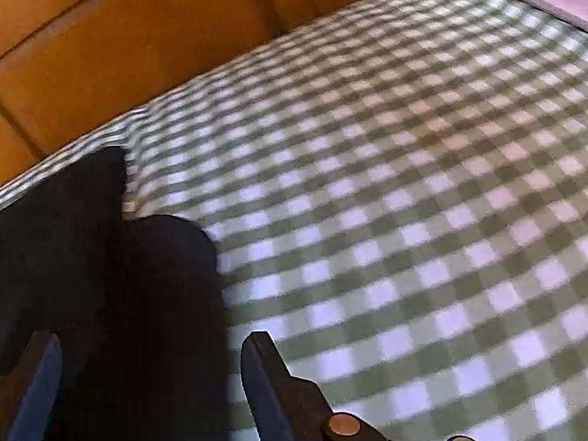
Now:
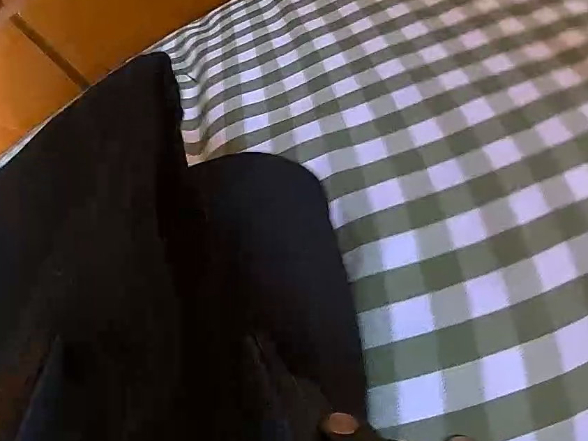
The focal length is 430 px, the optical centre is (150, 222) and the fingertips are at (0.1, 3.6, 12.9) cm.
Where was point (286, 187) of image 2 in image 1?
[188, 242]
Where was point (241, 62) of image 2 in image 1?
[171, 148]
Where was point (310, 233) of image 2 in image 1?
[202, 276]
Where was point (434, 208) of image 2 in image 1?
[296, 258]
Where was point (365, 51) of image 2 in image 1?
[266, 142]
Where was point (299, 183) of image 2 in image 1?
[198, 240]
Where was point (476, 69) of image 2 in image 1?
[348, 156]
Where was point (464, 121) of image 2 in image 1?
[329, 196]
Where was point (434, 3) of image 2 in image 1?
[330, 100]
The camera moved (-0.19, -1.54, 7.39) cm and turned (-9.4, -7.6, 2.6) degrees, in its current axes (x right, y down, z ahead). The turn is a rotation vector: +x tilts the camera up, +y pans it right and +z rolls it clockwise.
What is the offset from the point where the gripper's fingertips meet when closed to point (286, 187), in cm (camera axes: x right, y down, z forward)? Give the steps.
In image 1: (188, 242)
Lens distortion: too large to triangulate
Depth ≈ 18.6 cm
Right of the camera ≈ 6.1 cm
Down from the camera ≈ -1.6 cm
Offset = (right, down, depth) - fingertips = (6.1, -1.6, 18.6) - (0.1, 3.6, 12.9) = (6.0, -5.2, 5.7) cm
If I closed now, would that point be between the fingertips? no
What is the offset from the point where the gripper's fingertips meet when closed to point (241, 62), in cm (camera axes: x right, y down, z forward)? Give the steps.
In image 1: (171, 148)
Lens distortion: too large to triangulate
Depth ≈ 30.2 cm
Right of the camera ≈ 6.9 cm
Down from the camera ≈ -12.0 cm
Offset = (right, down, depth) - fingertips = (6.9, -12.0, 30.2) - (0.1, 3.6, 12.9) = (6.8, -15.6, 17.3) cm
If I closed now, would that point be between the fingertips? no
